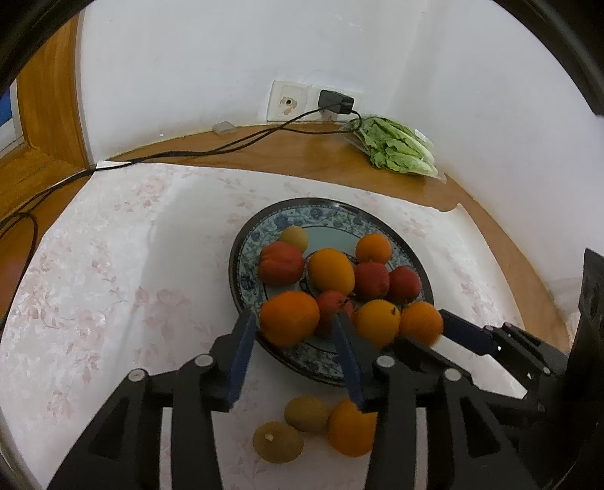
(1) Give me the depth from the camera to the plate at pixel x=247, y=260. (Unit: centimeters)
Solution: About 17.1 cm.
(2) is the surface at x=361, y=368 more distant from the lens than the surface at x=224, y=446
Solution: No.
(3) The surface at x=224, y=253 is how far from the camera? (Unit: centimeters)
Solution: About 18.5 cm.
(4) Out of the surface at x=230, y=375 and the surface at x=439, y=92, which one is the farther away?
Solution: The surface at x=439, y=92.
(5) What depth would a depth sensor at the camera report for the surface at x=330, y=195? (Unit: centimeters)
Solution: About 27.8 cm.
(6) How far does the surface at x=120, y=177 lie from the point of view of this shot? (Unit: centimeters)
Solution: About 22.0 cm.
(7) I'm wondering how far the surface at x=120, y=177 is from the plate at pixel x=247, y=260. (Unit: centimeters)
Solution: About 21.6 cm.
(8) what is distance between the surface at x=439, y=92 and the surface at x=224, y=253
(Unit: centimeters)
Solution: About 67.7 cm.
